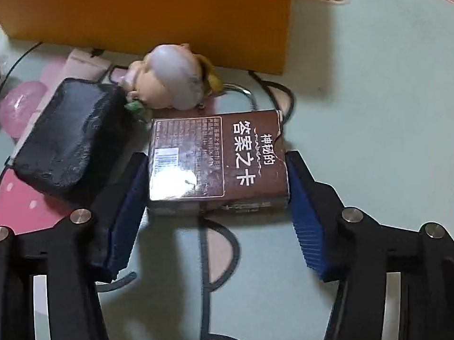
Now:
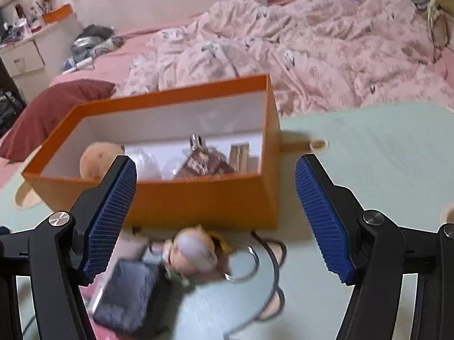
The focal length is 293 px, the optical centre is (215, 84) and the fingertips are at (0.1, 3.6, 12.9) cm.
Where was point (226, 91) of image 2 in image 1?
out of view
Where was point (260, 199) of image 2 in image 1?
[276, 6]
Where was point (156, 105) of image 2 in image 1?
out of view
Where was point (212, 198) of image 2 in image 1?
[210, 3]
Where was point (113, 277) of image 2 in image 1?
[51, 103]
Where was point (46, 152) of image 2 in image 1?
out of view
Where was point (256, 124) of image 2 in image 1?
out of view
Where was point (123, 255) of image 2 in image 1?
[72, 77]
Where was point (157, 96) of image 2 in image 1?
out of view
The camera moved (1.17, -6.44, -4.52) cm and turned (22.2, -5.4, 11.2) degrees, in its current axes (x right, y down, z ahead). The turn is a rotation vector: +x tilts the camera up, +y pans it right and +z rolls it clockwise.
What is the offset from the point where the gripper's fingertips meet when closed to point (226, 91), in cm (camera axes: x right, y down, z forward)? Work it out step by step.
In image 1: out of view, so can't triangulate
Depth by eye: about 28.7 cm
Right of the camera = (x - centre x) * depth / focal length = (226 - 215) * 28.7 / 293 = 1.1 cm
Down from the camera = (y - centre y) * depth / focal length = (91 - 84) * 28.7 / 293 = 0.7 cm
From the fingertips = (right, down, depth) - fingertips = (1.1, 0.7, 28.7) - (0.1, 3.6, 12.9) = (1.0, -2.9, 15.8) cm
Is that point where the fingertips would close? no
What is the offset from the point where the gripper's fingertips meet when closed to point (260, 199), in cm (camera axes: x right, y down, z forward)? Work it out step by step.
In image 1: (276, 6)
Lens distortion: too large to triangulate
Depth by eye: about 17.8 cm
Right of the camera: about 2.9 cm
Down from the camera: about 7.5 cm
From the fingertips = (right, down, depth) - fingertips = (2.9, 7.5, 17.8) - (0.1, 3.6, 12.9) = (2.8, 3.9, 4.9) cm
Is that point where the fingertips would close? no
